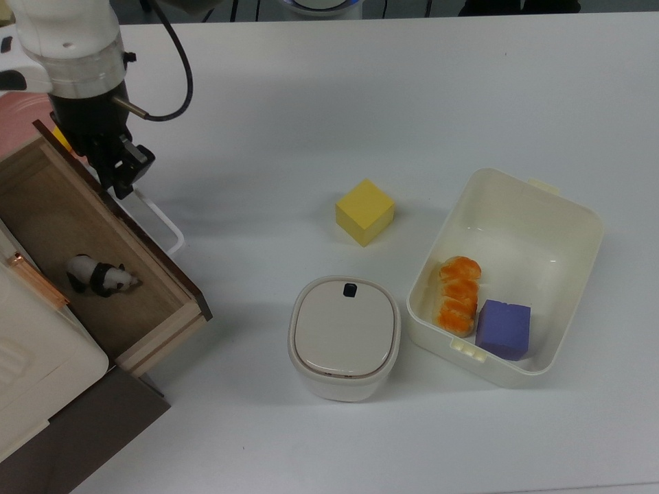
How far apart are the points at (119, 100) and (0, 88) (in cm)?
10.4
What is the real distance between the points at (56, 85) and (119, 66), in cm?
5.9
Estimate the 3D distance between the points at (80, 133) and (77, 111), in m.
0.03
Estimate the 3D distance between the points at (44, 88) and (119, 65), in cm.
6.9
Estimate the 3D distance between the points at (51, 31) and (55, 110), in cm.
11.3
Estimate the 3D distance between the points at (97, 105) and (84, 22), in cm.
9.4
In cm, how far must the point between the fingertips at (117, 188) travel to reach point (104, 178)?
2.0
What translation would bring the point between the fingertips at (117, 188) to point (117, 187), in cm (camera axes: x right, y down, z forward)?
1.1, 0.2, -2.6
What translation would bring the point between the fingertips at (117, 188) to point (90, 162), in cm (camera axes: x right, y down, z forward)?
-1.4, -2.6, -4.1
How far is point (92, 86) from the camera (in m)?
0.57
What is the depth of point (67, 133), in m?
0.69
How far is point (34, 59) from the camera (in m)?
0.55
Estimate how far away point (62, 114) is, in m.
0.61
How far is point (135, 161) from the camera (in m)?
0.66
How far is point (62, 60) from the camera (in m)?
0.54
